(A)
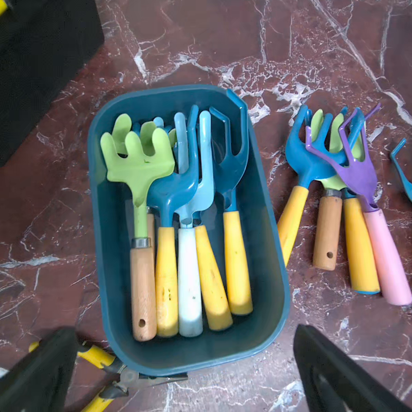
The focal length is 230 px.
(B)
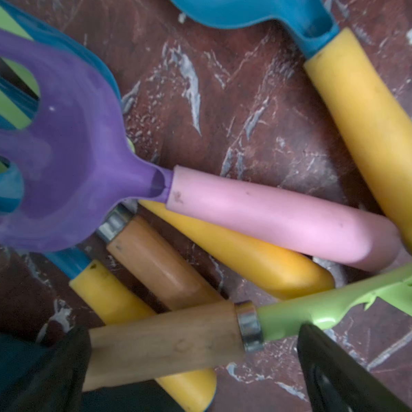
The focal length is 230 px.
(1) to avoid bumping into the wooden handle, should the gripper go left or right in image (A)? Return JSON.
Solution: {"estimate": "right"}
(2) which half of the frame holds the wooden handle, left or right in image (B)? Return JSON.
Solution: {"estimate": "left"}
